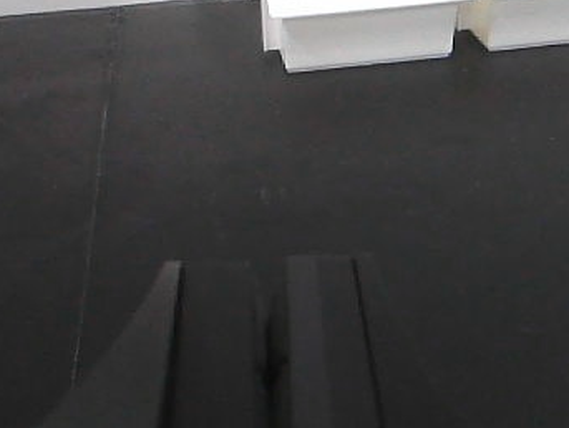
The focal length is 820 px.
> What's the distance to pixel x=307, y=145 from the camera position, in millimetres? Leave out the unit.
528
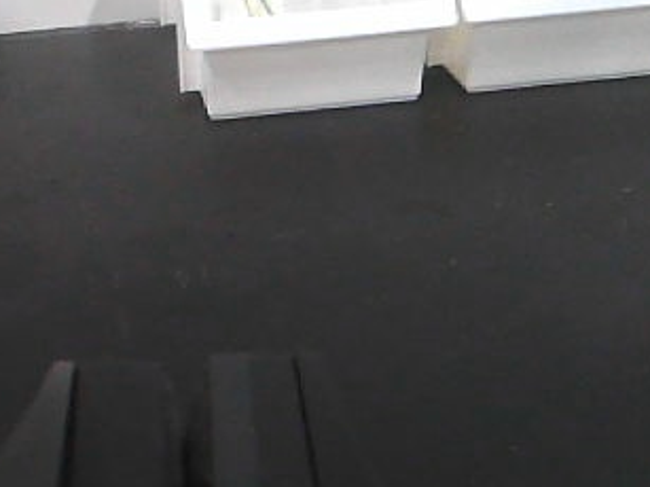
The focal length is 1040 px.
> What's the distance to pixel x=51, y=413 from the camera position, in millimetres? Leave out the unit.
100
